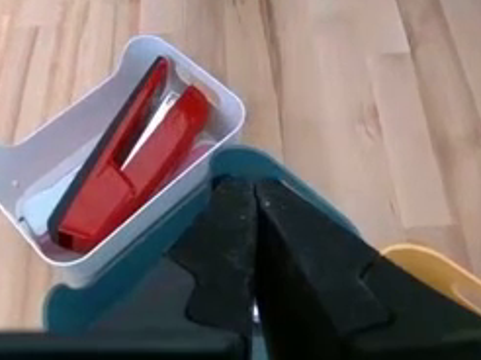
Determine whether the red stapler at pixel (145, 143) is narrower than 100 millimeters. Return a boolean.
True
